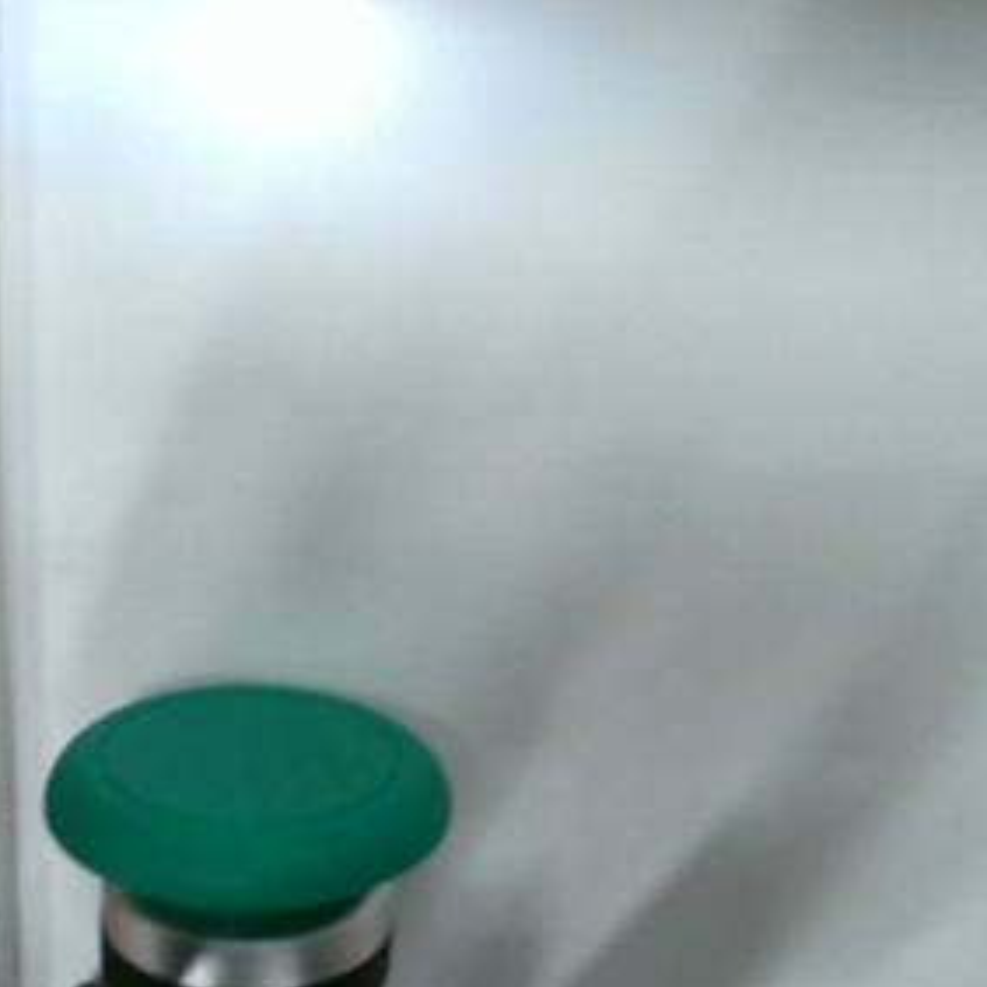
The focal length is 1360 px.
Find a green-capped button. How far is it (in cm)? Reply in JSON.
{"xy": [246, 810], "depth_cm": 15.8}
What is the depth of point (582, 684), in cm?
20.9
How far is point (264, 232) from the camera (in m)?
0.190
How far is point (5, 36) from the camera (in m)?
0.183
